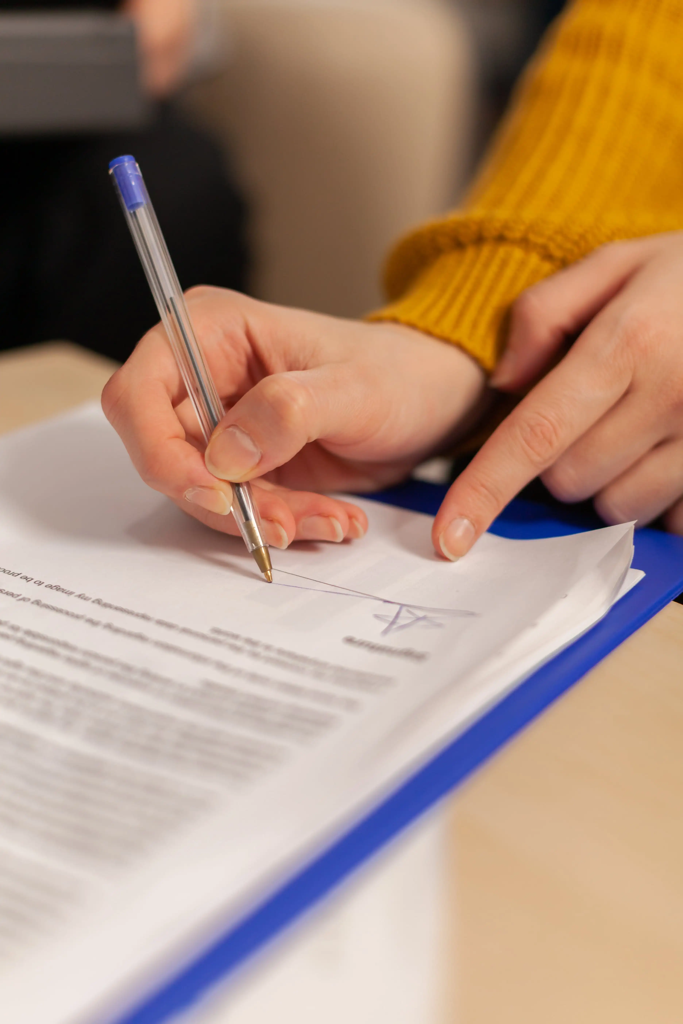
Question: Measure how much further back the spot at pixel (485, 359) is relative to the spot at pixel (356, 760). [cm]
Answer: 14.2

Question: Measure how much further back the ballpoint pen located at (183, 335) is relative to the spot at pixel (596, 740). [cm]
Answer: 6.2

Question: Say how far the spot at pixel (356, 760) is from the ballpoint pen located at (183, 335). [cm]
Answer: 14.9

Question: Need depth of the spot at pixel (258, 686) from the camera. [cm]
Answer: 31.9

